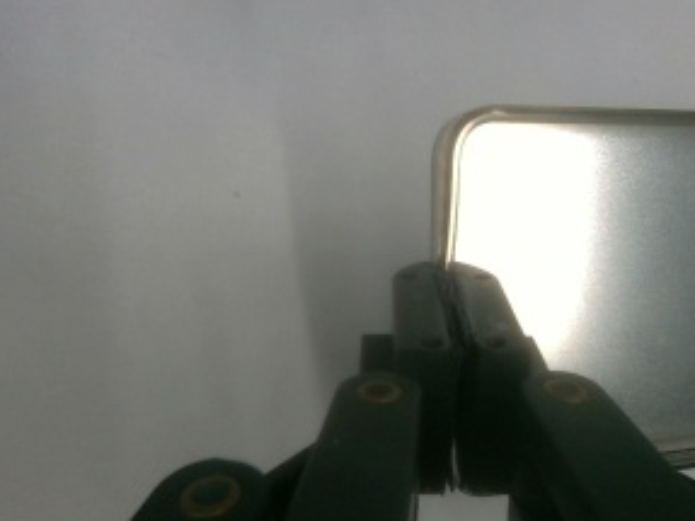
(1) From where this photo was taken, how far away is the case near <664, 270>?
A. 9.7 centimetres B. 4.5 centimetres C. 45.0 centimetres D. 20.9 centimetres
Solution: A. 9.7 centimetres
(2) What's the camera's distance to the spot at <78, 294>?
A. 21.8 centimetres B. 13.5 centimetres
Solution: B. 13.5 centimetres
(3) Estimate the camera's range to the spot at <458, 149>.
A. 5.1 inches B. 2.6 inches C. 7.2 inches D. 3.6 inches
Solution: D. 3.6 inches
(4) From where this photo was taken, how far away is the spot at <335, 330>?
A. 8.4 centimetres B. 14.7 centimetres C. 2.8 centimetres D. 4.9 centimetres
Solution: B. 14.7 centimetres
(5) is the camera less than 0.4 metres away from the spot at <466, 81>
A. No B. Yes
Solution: B. Yes
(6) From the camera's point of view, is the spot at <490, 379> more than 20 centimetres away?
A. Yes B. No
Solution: B. No
